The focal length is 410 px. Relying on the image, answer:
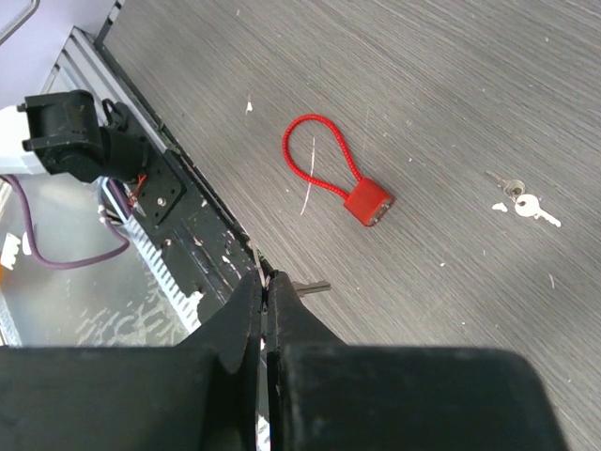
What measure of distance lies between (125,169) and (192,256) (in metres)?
0.14

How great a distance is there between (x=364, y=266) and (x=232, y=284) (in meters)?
0.16

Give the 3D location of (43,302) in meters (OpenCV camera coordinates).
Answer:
(-0.426, 0.127, 0.640)

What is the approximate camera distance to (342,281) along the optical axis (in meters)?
0.39

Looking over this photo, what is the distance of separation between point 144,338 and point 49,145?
262mm

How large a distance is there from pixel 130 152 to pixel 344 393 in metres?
0.53

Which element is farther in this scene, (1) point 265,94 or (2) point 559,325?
(1) point 265,94

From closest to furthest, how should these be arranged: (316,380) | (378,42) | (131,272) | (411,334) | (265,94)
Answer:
(316,380), (411,334), (378,42), (265,94), (131,272)

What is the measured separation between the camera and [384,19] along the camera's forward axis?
387 mm

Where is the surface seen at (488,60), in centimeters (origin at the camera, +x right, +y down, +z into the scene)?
(15.2, -13.4, 34.0)

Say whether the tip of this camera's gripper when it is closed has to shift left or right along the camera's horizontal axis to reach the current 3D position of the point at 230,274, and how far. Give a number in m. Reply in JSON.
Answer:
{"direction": "left", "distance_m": 0.066}

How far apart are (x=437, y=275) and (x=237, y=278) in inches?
8.35

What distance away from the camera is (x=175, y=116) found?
0.52 m

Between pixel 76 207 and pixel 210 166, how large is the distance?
0.28m

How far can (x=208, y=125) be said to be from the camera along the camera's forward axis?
49.0cm

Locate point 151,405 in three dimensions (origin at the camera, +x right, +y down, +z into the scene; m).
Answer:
(-0.012, 0.014, 0.031)

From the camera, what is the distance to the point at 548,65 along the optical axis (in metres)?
0.32

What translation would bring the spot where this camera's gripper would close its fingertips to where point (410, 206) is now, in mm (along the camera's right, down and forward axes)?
(109, -37, 214)

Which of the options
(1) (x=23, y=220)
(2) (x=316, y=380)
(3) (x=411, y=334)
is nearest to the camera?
(2) (x=316, y=380)

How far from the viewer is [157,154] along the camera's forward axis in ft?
1.70

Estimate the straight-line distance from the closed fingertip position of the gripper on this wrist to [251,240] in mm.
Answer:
302

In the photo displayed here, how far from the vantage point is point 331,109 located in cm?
40.7

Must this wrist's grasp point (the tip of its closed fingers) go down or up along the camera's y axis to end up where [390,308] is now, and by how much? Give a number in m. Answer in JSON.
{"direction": "down", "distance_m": 0.054}

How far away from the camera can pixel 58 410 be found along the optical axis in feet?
0.10

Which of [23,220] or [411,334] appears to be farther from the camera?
[23,220]

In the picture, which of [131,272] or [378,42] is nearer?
[378,42]

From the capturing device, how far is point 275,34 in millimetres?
449
